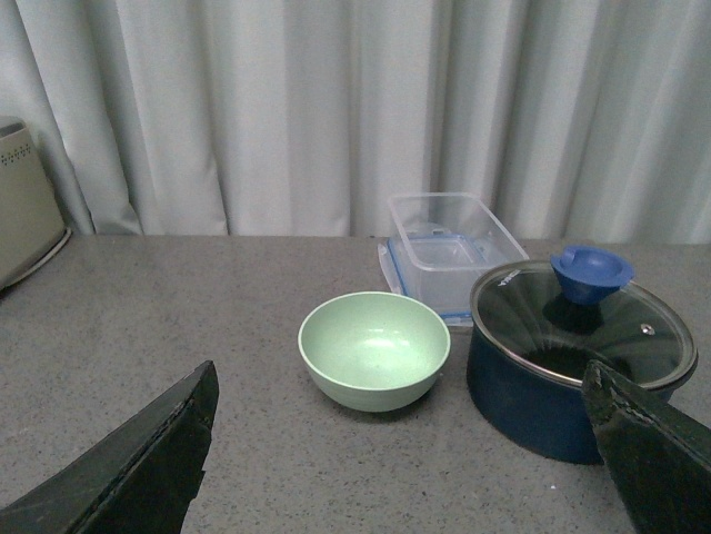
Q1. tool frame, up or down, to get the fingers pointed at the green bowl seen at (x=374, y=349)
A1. You'd move down.

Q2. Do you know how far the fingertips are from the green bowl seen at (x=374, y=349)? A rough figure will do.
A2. It measures 36 centimeters.

